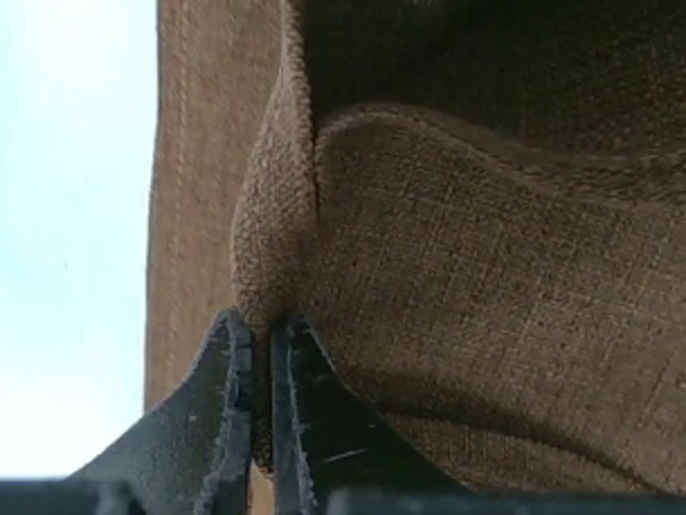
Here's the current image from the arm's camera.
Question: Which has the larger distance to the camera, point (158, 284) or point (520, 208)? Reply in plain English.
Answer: It would be point (158, 284).

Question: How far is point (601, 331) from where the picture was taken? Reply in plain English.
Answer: Depth: 168 mm.

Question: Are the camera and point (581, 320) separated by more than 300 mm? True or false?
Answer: false

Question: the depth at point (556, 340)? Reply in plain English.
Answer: Maybe 173 mm.

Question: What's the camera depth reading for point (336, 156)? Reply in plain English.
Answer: I'd estimate 166 mm.

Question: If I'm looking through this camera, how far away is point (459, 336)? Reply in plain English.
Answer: Maybe 179 mm.

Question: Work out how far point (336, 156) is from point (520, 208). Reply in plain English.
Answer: approx 35 mm

